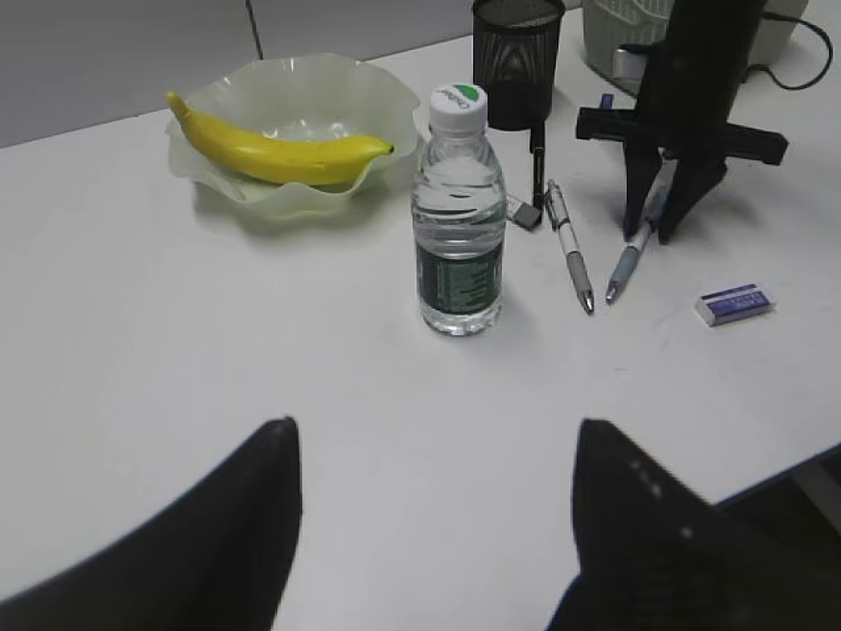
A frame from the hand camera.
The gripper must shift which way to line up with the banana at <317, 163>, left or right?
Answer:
left
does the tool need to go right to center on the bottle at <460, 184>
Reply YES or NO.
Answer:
YES
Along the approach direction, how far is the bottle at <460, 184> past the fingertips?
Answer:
about 10.2 in
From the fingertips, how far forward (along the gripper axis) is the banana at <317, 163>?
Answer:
about 17.2 in
